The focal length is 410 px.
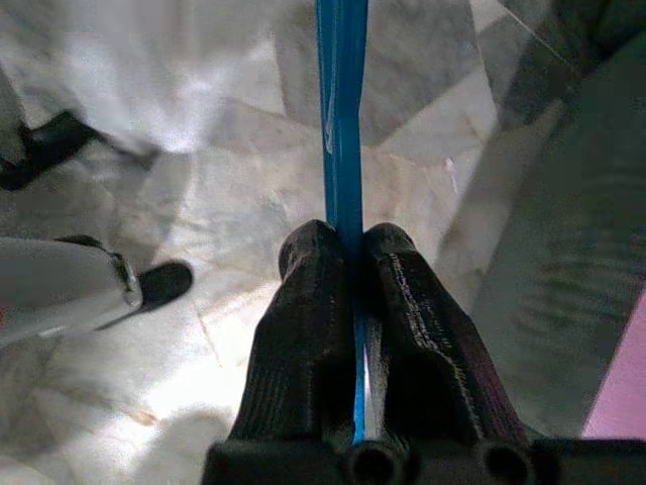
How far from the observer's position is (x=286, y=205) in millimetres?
723

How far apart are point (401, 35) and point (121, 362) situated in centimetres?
77.6

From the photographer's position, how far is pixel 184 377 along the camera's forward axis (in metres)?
0.674

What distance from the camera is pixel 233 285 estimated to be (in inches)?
27.43

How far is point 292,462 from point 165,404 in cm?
70.2

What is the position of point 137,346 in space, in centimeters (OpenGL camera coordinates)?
(-29.9, -17.2, -66.4)

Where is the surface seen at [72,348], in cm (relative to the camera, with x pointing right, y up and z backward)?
(-39.6, -17.2, -65.0)

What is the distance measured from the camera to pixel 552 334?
0.472 m

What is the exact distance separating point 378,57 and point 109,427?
79.8cm

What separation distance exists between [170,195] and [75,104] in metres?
0.210

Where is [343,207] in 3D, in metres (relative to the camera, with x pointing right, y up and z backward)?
(0.005, 0.007, -0.092)

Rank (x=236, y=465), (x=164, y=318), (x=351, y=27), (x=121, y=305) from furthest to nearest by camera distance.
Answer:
(x=164, y=318) → (x=121, y=305) → (x=351, y=27) → (x=236, y=465)

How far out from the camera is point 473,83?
0.826 meters

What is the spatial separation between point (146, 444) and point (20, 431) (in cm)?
18.4

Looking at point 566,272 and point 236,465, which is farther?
point 566,272

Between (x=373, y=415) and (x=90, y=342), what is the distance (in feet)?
2.321

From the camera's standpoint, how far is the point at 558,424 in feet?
1.343

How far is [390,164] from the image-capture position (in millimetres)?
776

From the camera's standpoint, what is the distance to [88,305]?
1.097 feet

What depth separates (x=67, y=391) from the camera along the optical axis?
64.5cm

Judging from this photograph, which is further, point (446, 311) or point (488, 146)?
point (488, 146)

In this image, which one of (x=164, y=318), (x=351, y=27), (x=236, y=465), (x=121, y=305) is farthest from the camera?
(x=164, y=318)

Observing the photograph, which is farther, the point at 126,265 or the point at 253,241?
the point at 253,241
